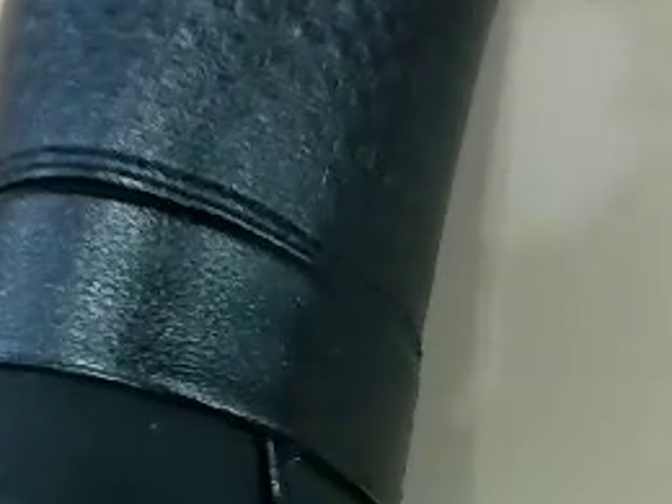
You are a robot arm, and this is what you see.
pixel [546, 492] vs pixel [228, 301] nearer camera = pixel [228, 301]
pixel [572, 275] depth (inches) = 7.0
point-to-point distance pixel [228, 301]–pixel [246, 347] (inches) = 0.2
true distance pixel [572, 275] to pixel [143, 158] (inches) = 3.8
depth to pixel [140, 430] (inches) = 3.9
distance camera to pixel [246, 347] (inches) = 4.1
pixel [91, 236] z distance from camera (inches) = 4.2
